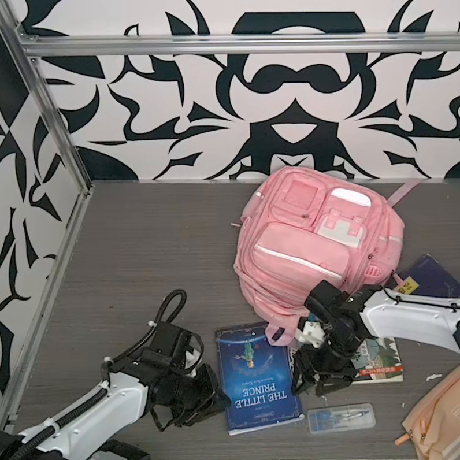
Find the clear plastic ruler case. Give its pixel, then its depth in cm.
(338, 417), 82.6 cm
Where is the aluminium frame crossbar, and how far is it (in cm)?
(28, 44), 95.1 cm
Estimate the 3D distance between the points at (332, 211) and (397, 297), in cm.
48.8
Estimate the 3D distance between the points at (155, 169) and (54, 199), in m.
0.278
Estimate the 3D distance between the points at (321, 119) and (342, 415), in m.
0.708
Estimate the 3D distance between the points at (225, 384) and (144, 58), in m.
0.739
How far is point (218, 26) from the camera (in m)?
0.949
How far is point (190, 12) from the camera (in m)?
0.924
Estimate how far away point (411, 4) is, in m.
0.915
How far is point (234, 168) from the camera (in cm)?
126.0
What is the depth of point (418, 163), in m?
1.261
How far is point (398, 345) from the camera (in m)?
0.928
